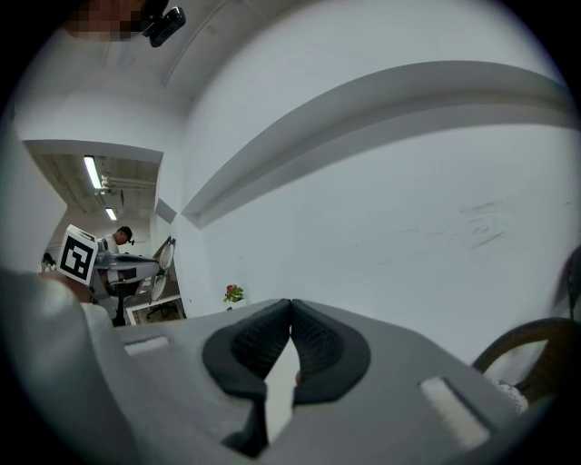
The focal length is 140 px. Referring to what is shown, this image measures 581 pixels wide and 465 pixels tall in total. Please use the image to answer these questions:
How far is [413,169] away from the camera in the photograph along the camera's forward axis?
12.82 inches

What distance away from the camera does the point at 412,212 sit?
1.106 ft

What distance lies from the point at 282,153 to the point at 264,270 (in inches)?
22.50

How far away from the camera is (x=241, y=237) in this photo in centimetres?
75.6

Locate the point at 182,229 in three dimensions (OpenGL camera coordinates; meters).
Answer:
(-0.924, 0.015, -0.980)

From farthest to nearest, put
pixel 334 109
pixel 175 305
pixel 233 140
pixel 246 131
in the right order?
pixel 175 305 > pixel 233 140 > pixel 246 131 > pixel 334 109

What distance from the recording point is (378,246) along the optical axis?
0.397 m

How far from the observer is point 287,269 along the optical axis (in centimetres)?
58.6

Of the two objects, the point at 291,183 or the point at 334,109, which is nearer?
the point at 334,109

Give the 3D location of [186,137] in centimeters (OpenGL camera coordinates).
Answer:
(-106.7, 94.6, -101.9)

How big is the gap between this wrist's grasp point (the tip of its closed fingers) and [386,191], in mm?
448

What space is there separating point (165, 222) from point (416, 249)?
2.649m

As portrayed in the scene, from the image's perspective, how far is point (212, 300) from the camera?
1.022m

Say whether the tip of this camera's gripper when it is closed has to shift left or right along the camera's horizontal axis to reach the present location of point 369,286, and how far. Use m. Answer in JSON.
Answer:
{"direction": "right", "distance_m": 0.269}

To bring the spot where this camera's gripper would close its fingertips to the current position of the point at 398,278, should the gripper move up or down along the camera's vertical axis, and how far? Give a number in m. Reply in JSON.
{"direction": "down", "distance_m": 0.098}

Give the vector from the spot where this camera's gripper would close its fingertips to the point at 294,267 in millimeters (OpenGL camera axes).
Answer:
(17, -101, -459)

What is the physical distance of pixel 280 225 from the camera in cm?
60.3

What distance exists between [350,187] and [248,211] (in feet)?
1.715

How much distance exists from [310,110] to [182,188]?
1132 millimetres

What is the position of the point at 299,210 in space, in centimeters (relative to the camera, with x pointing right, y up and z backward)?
(2.8, 8.4, -55.0)

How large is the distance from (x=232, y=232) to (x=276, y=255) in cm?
36.1

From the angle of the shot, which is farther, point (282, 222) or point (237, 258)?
point (237, 258)

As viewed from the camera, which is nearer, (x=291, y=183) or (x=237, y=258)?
(x=291, y=183)

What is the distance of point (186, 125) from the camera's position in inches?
43.06

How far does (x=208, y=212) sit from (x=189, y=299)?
2.385 feet

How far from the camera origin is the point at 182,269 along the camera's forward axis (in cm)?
91.6

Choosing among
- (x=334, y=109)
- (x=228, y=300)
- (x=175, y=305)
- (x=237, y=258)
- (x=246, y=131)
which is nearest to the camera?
(x=334, y=109)
